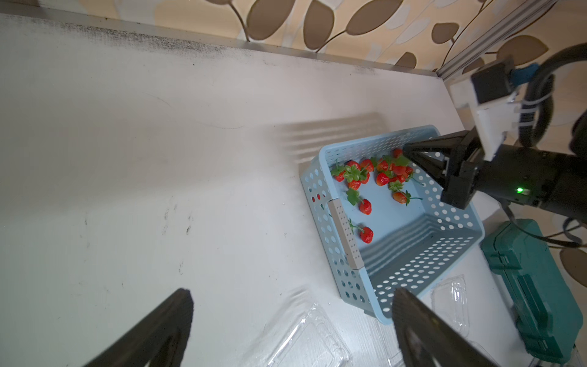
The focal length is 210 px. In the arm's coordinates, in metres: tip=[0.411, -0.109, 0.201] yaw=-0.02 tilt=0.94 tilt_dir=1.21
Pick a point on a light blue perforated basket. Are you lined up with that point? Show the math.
Light blue perforated basket: pixel (413, 272)
Going straight down, the gripper lands at: (229, 282)
Gap right in the picture ≈ 0.264 m
Gap up in the picture ≈ 0.010 m
Picture right, in the arm's axes = (cos(yaw), sin(yaw)) = (cos(-0.02), sin(-0.02)) = (1.000, -0.020)
Picture up, in the arm's axes = (-sin(yaw), cos(yaw)) = (0.020, 1.000)
Move = gap right × picture right + gap up × picture up = 0.264 × (1.000, -0.020) + 0.010 × (0.020, 1.000) = (0.264, 0.005) m
New position = tip + move = (0.411, -0.109) + (0.264, 0.005) = (0.675, -0.104) m
Length of the move = √(0.264² + 0.005²) = 0.264 m
Lined up (within 0.02 m)? 0.264 ≥ 0.02, so no
